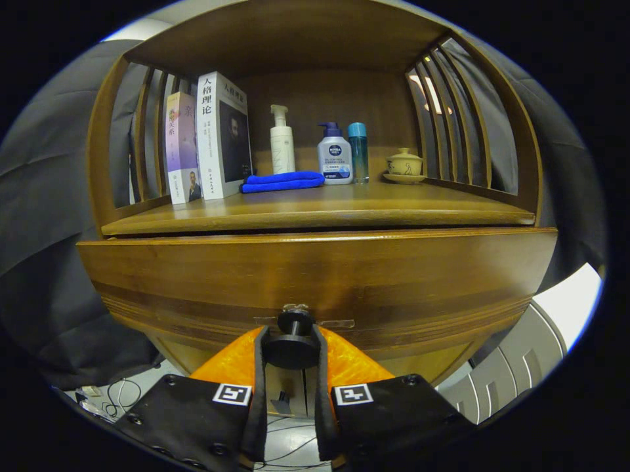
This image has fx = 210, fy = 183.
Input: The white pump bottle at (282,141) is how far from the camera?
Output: ~36.5 cm
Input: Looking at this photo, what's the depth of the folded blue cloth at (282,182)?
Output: ~33.2 cm
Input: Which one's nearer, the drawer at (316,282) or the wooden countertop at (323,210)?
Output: The drawer
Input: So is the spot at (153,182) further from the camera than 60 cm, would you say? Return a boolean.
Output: False
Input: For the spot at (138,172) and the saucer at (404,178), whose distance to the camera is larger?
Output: The saucer at (404,178)
